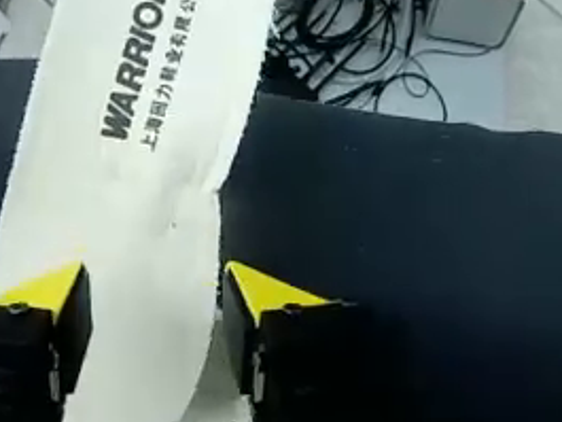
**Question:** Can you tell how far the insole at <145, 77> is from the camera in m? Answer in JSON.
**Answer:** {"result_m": 0.127}

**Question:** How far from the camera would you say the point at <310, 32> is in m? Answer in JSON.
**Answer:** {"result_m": 1.078}

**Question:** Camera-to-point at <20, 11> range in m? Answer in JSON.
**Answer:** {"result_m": 1.336}

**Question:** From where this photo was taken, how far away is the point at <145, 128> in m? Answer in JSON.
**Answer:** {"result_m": 0.132}

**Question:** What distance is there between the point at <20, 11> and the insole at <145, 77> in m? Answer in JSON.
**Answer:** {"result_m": 1.663}

